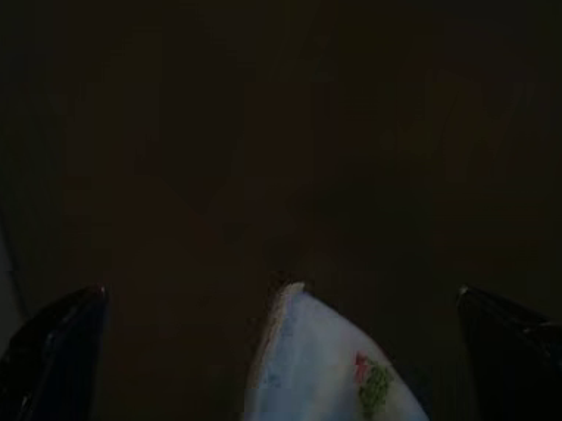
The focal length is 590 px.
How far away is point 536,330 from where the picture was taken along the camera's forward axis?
0.089 metres

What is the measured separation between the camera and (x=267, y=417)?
100 millimetres

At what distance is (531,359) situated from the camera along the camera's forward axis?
0.086m

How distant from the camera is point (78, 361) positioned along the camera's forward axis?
87 millimetres

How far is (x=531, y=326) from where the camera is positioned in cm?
9.0
